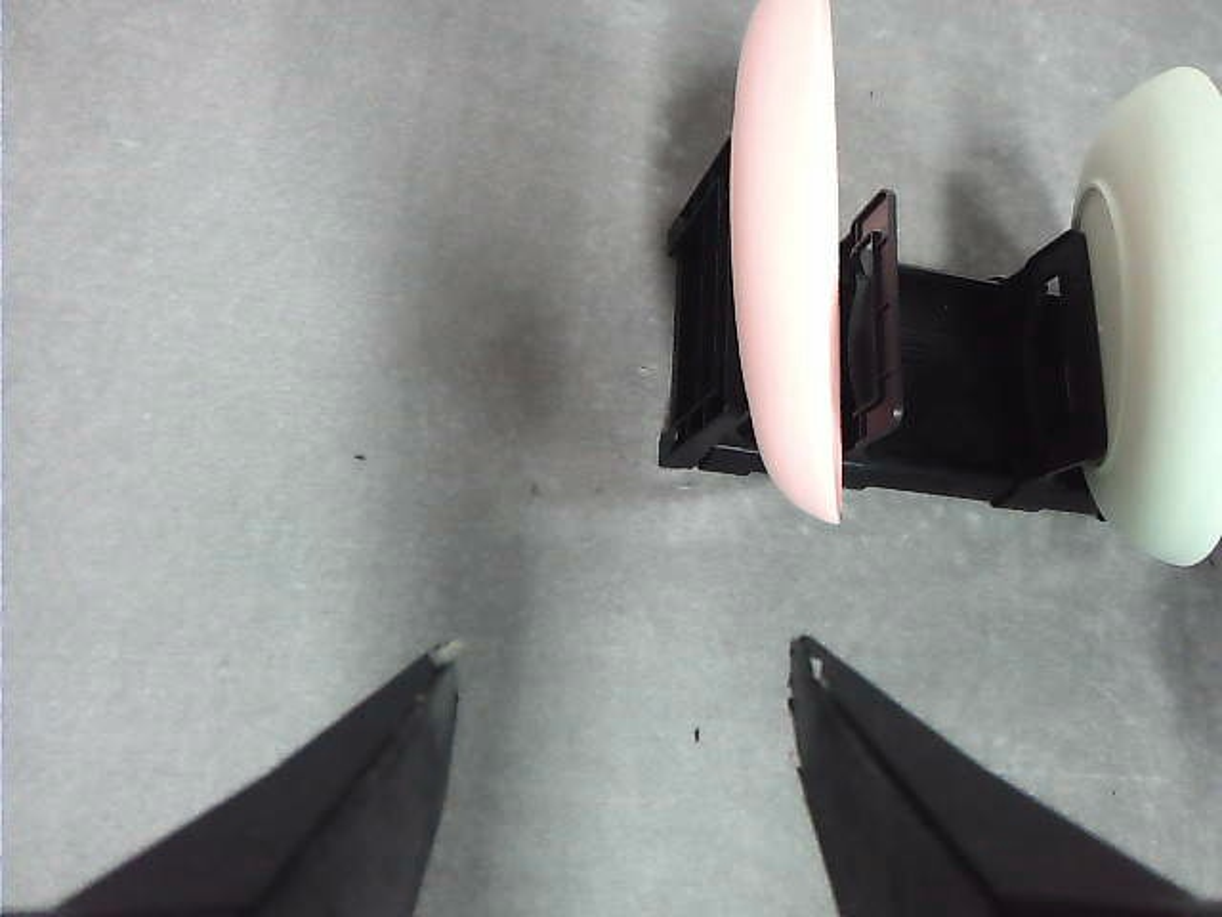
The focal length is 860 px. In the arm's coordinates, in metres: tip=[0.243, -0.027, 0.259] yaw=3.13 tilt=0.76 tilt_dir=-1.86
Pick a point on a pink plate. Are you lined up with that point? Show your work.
Pink plate: at (783, 142)
Spot straight below the gripper: (476, 745)
Gap right in the image ≈ 0.058 m
Gap up in the image ≈ 0.150 m
Image right, in the arm's axes = (cos(yaw), sin(yaw)) = (cos(3.13), sin(3.13)) = (-1.000, 0.012)
Image up, in the arm's axes = (-sin(yaw), cos(yaw)) = (-0.012, -1.000)
Move = gap right × image right + gap up × image up = 0.058 × (-1.000, 0.012) + 0.150 × (-0.012, -1.000) = (-0.060, -0.149) m
New position = tip + move = (0.243, -0.027) + (-0.060, -0.149) = (0.183, -0.176) m
Length of the move = √((-0.060)² + (-0.149)²) = 0.161 m
Lined up (within 0.02 m)? 0.161 ≥ 0.02, so no
